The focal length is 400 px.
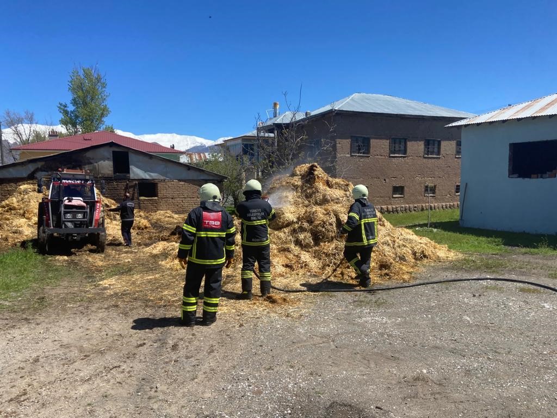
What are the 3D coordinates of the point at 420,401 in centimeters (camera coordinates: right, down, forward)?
(125, 169, 349)

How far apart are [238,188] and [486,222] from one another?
12.7m

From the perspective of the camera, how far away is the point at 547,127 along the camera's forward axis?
1406cm

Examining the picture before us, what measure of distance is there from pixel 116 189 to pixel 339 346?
1794 cm

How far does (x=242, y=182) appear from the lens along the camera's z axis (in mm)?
22938

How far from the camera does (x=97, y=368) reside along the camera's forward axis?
4.13 meters

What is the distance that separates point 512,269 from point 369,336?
5201 mm

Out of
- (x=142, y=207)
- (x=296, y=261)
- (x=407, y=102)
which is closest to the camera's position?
(x=296, y=261)

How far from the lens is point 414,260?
902 centimetres

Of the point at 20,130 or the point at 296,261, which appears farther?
the point at 20,130

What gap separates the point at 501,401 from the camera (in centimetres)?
346

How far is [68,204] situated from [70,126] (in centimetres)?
4129

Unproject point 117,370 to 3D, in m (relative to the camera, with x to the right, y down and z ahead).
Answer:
(-1.66, 1.66, 4.09)

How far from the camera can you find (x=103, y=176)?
64.8ft

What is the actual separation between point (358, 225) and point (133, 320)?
12.9ft

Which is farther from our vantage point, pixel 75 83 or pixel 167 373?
pixel 75 83

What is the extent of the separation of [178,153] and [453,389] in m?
35.2

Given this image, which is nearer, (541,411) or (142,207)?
(541,411)

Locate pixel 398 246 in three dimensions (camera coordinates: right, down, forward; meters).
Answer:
(2.73, 0.84, 8.98)

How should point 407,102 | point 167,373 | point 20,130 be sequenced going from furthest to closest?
point 20,130
point 407,102
point 167,373

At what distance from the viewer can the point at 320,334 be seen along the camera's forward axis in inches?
198

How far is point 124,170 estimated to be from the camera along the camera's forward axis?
20234 millimetres

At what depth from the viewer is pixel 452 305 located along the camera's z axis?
611cm
